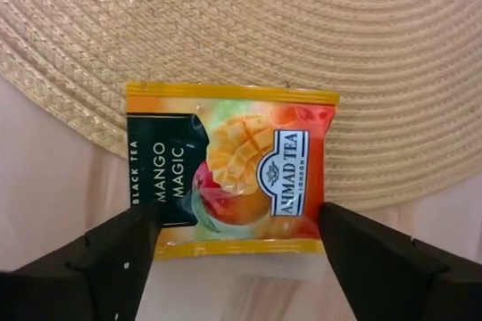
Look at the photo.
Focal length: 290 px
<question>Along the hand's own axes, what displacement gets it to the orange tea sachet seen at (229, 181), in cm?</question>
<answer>left 0.4, then up 1.2, then forward 0.2</answer>
